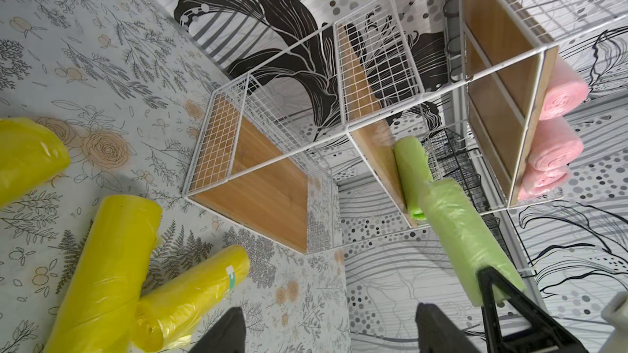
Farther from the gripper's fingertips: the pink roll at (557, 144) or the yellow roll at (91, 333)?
pink roll
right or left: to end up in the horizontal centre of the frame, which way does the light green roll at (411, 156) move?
left
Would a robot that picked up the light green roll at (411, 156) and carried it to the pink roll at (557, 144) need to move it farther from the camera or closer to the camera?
closer
